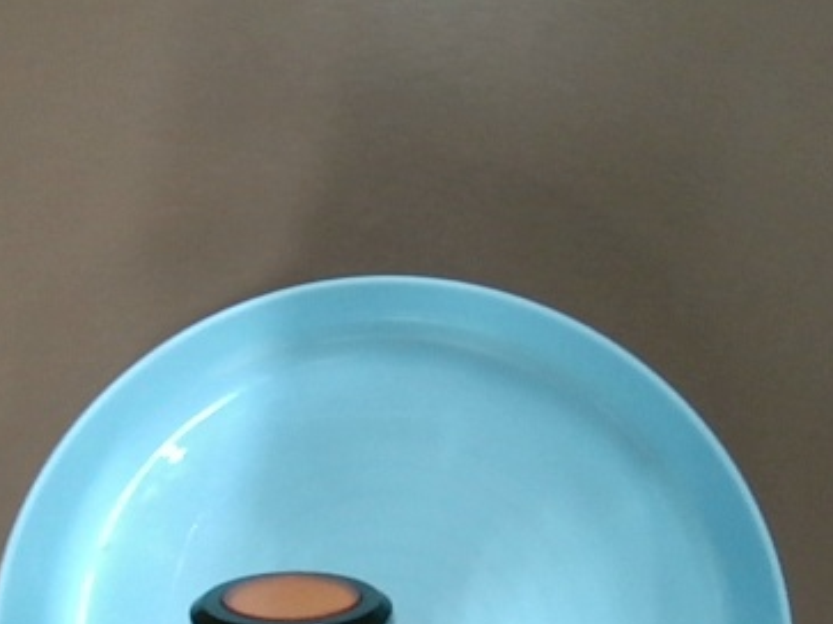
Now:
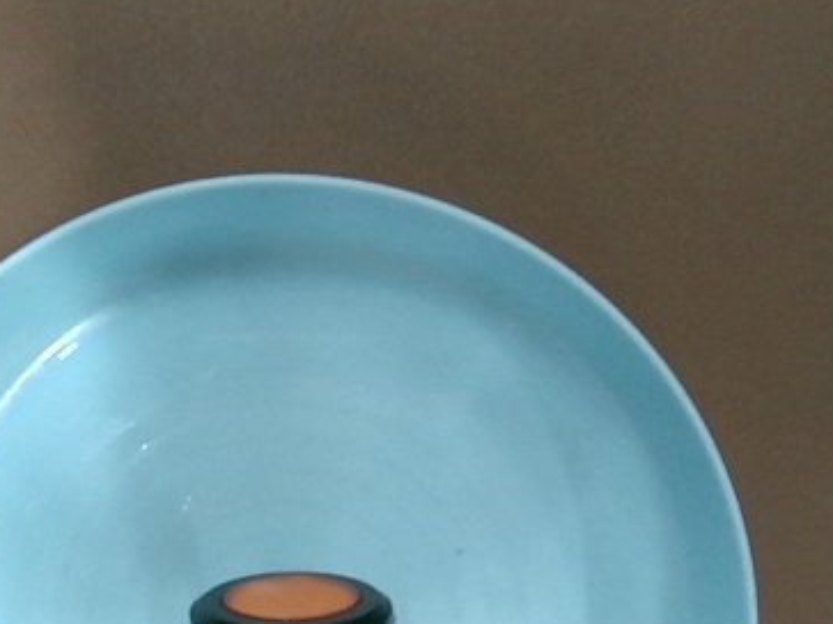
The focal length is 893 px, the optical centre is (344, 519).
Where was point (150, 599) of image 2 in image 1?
hidden
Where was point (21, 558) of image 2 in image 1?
[193, 524]
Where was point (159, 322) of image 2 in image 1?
[380, 376]
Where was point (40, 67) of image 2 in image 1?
[356, 145]
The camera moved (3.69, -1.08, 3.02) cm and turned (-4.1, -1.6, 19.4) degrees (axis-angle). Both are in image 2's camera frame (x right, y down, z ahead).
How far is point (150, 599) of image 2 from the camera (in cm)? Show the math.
Match in image 1: hidden, so can't triangulate
Estimated depth ≈ 18.7 cm
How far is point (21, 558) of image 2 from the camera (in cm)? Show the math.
Match in image 1: (193, 524)
Lens distortion: small
Corrected for the turn = (193, 524) rotated by (4.1, 1.6, -19.4) degrees = (218, 507)
Shift in x = 218 - 21 = 197 px
Pixels from centre = 218 - 344 = -126 px
Depth = (focal length * move right - pixels from centre * move ahead) / shift = (893 * 3.69 - (-126) * 3.02) / 197 = (3295.17 - (-380.52)) / 197 = 3675.69 / 197 = 18.7 cm
